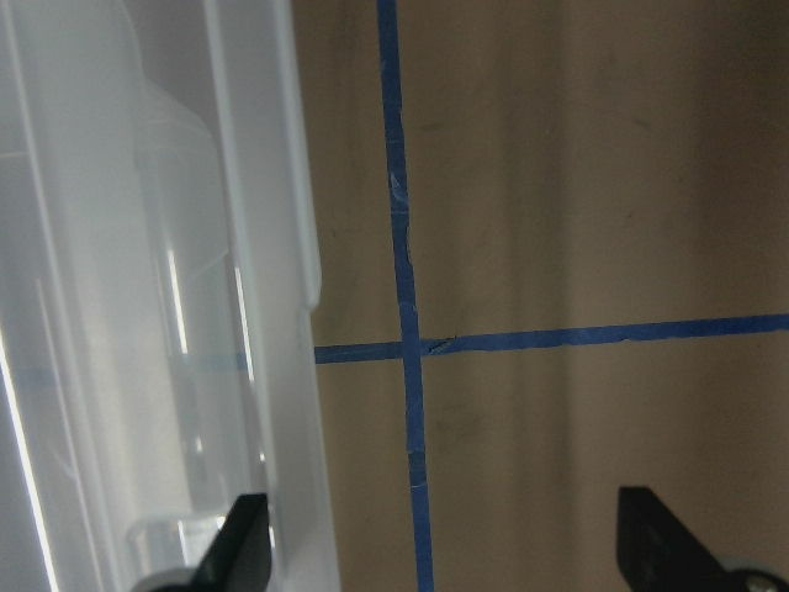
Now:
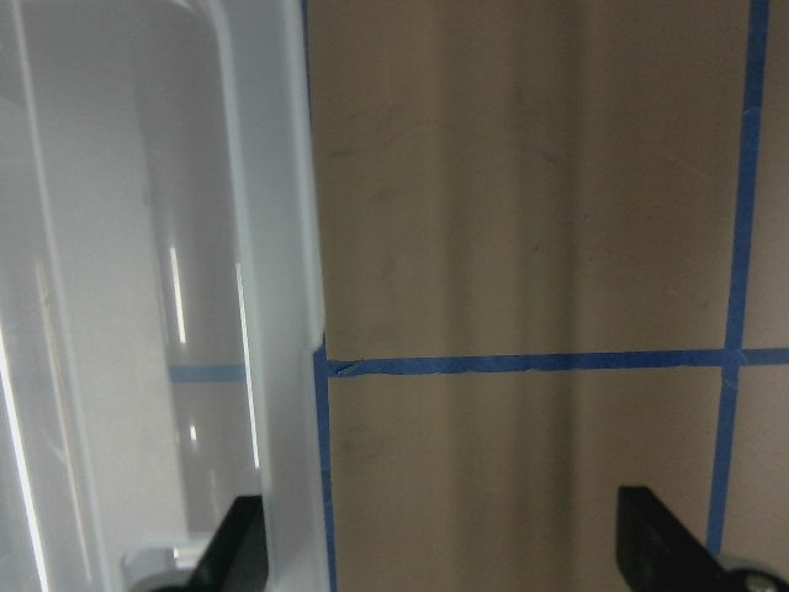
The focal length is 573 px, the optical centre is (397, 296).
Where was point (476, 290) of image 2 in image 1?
[570, 261]
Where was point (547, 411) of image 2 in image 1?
[644, 382]
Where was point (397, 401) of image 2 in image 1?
[491, 378]
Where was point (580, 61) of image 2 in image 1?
[670, 23]
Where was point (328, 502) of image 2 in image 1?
[422, 484]
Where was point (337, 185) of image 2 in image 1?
[428, 160]
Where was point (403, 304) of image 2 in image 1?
[496, 278]
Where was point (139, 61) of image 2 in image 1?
[230, 41]
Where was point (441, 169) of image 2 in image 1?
[533, 139]
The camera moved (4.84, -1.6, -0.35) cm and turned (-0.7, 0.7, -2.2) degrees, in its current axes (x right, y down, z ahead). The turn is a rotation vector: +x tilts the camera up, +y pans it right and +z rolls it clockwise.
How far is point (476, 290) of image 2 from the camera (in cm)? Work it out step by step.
Same point in image 1: (570, 261)
Lens distortion: small
Without the rotation = (570, 261) rotated by (0.7, -0.7, 2.2) degrees = (564, 261)
Disparity in x = 564 - 476 = 88 px
Pixels from centre = 564 - 397 = 167 px
Depth = (focal length * move right - pixels from centre * move ahead) / disparity = (573 * 4.84 - 167 * (-0.35)) / 88 = (2773.32 - (-58.45)) / 88 = 2831.77 / 88 = 32.2 cm
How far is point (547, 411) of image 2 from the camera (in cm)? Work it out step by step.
Same point in image 1: (644, 382)
Lens distortion: small
Without the rotation = (644, 382) rotated by (0.7, -0.7, 2.2) degrees = (632, 384)
Disparity in x = 632 - 547 = 85 px
Pixels from centre = 632 - 397 = 235 px
Depth = (focal length * move right - pixels from centre * move ahead) / disparity = (573 * 4.84 - 235 * (-0.35)) / 85 = (2773.32 - (-82.25)) / 85 = 2855.57 / 85 = 33.6 cm
